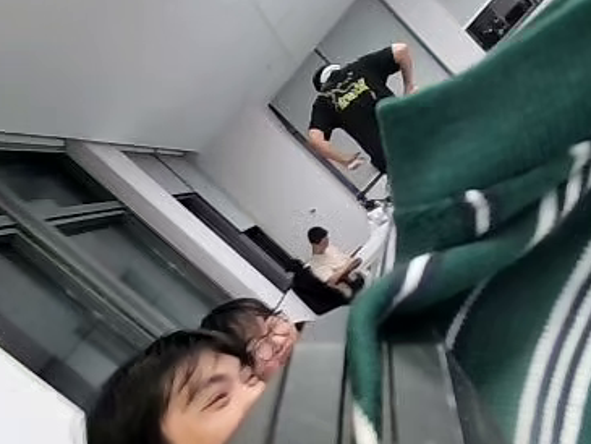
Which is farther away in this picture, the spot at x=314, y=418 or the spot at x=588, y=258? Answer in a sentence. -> I think the spot at x=588, y=258.
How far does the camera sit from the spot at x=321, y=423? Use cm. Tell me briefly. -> Approximately 6.5 centimetres.
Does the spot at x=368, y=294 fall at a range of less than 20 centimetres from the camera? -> yes
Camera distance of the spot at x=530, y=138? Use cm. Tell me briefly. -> Looks like 8.1 centimetres.
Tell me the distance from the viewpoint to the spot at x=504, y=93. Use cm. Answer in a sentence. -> It's about 8.2 centimetres away.
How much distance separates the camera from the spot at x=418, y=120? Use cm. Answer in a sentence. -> It's 8.5 centimetres away.
